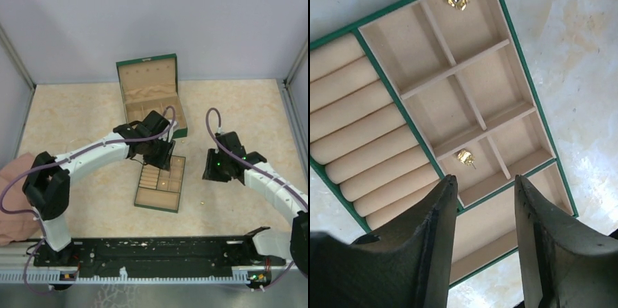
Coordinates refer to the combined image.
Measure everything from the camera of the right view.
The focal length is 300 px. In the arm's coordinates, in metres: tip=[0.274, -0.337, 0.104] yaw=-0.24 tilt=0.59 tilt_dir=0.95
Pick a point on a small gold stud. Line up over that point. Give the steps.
Small gold stud: at (465, 156)
Going straight down, the gripper lands at: (461, 138)
Gap right in the image: about 0.005 m
Gap up in the image: about -0.018 m
Image right, in the arm's axes = (cos(yaw), sin(yaw)) = (cos(-0.24), sin(-0.24)) = (0.971, -0.238)
Image up, in the arm's axes = (-sin(yaw), cos(yaw)) = (0.238, 0.971)
Move = gap right * image right + gap up * image up = 0.005 * (0.971, -0.238) + (-0.018) * (0.238, 0.971) = (0.001, -0.019) m
Target = tip + move = (0.274, -0.337) + (0.001, -0.019) = (0.275, -0.356) m
Length of the move = sqrt(0.001^2 + (-0.019)^2) = 0.019 m
Already lined up (within 0.02 m)? 0.019 < 0.02, so yes
